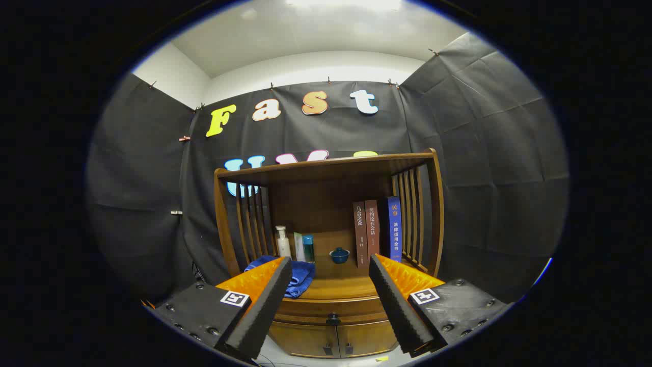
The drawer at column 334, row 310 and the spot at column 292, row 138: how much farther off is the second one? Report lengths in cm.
78.8 centimeters
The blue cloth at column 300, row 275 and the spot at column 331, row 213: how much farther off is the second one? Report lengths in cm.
29.7 centimeters
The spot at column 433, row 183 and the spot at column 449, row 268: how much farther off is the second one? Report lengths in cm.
38.3 centimeters
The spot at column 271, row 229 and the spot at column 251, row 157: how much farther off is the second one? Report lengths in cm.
38.6 centimeters
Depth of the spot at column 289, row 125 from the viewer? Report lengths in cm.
110.9 centimeters
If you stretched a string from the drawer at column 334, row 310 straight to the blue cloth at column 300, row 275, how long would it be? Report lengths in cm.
14.3 centimeters
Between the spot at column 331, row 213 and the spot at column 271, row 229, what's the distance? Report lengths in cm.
27.0 centimeters
